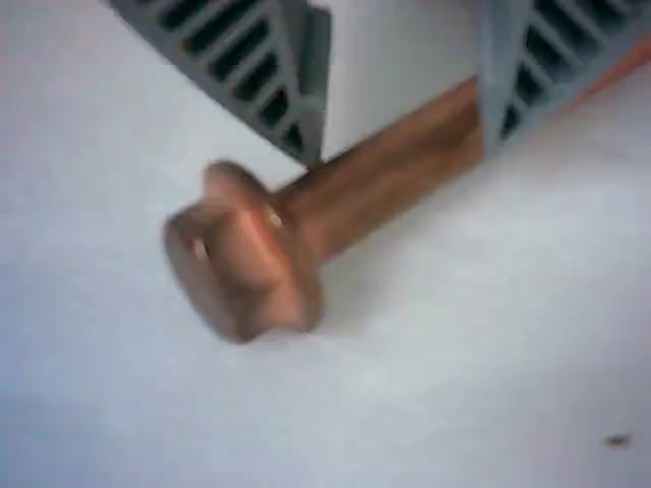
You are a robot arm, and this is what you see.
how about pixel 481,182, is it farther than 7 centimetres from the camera Yes.
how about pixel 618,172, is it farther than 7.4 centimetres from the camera Yes.
